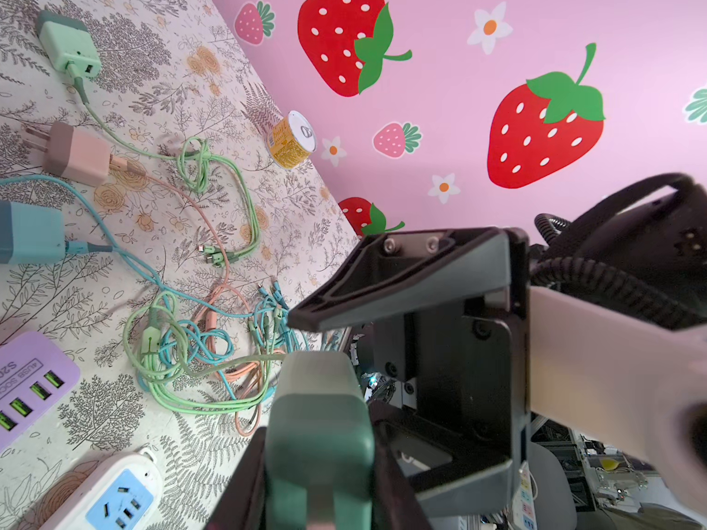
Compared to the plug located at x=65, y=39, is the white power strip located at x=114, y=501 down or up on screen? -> down
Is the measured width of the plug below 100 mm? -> Yes
